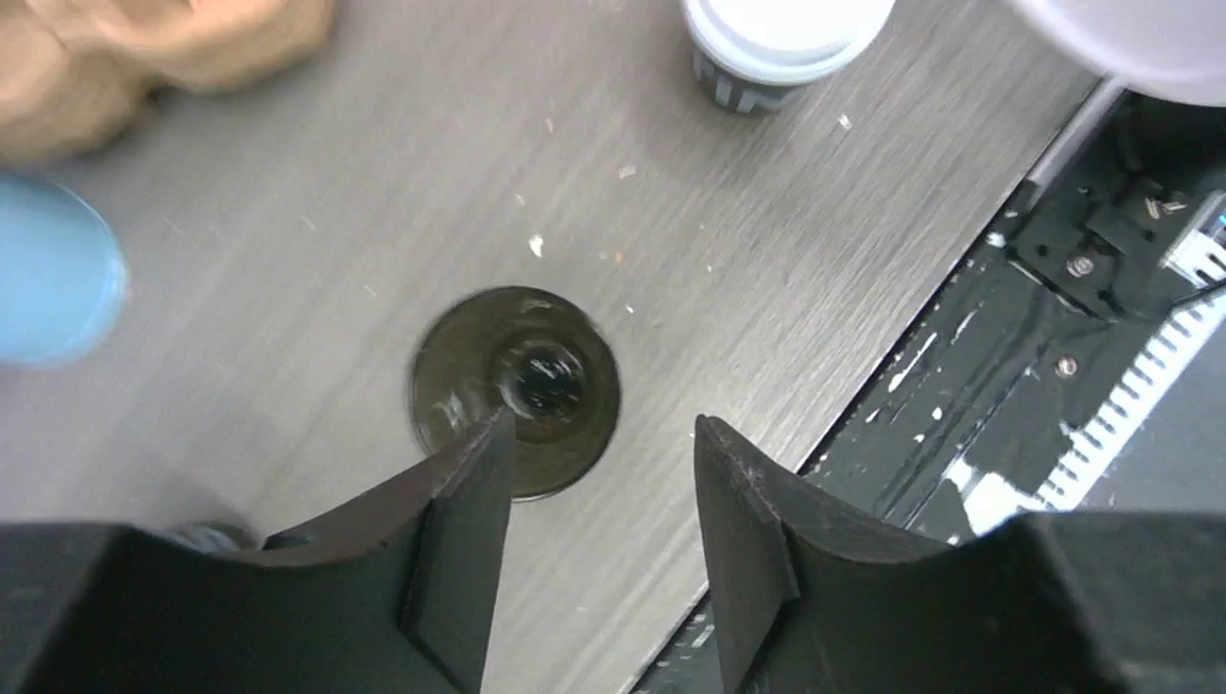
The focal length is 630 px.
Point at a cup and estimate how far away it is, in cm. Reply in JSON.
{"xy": [61, 260], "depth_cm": 32.1}
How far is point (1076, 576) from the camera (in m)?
0.033
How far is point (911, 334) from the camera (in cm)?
34.6
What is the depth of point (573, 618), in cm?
34.8
